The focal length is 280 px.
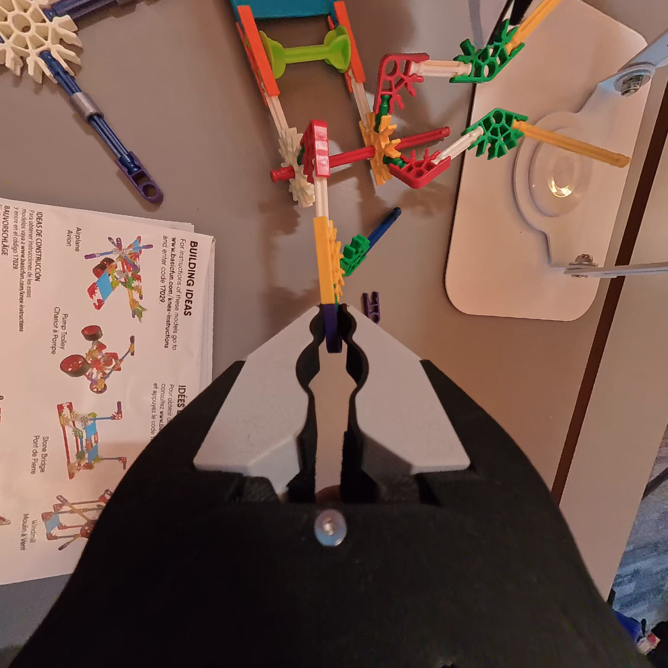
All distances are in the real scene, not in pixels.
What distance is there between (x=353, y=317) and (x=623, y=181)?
30.2 cm

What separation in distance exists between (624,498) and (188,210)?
565 millimetres

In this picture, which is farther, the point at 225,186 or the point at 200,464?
the point at 225,186

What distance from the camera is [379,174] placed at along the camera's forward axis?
170mm

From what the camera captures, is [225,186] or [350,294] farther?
[350,294]

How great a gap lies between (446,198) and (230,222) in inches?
5.99

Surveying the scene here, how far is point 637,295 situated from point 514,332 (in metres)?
0.16

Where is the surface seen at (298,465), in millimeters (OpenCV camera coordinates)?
(-9, 34, 73)

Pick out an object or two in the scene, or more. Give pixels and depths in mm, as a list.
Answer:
- red axle rod [358,153]: 163 mm
- printed instruction booklet [108,325]: 143 mm
- blue rod-and-white-snowflake assembly [54,54]: 126 mm
- small loose purple clip [372,305]: 200 mm
- yellow connector [327,260]: 124 mm

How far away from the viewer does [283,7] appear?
145mm

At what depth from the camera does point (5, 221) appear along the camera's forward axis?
0.411 feet

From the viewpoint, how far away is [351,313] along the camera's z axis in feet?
0.40

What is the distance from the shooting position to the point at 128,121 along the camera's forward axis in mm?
144

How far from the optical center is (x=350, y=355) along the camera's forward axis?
0.11 metres

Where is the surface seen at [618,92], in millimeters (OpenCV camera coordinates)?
(223, -190, 220)

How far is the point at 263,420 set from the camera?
0.241 feet

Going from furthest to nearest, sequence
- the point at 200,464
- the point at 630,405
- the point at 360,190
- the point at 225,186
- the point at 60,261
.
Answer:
the point at 630,405
the point at 360,190
the point at 225,186
the point at 60,261
the point at 200,464

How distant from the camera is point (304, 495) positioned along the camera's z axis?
0.695 feet
